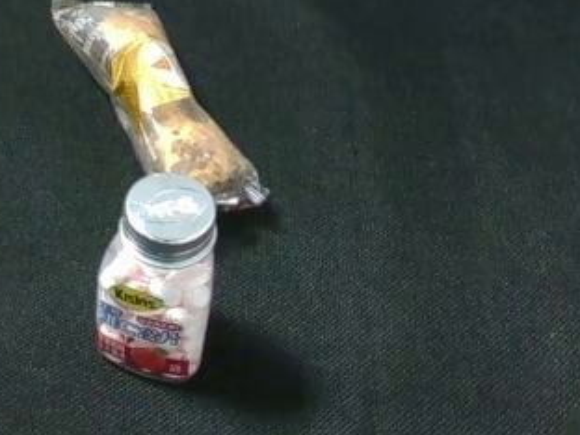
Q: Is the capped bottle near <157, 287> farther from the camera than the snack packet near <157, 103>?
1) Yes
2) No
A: 2
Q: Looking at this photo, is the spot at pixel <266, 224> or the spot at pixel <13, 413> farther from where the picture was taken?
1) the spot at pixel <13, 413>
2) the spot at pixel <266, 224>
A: 2
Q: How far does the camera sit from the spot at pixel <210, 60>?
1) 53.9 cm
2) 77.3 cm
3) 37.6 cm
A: 1
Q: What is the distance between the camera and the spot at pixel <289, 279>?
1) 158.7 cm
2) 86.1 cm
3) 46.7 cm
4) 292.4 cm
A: 3
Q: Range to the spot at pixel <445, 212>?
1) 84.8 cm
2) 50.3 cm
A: 2
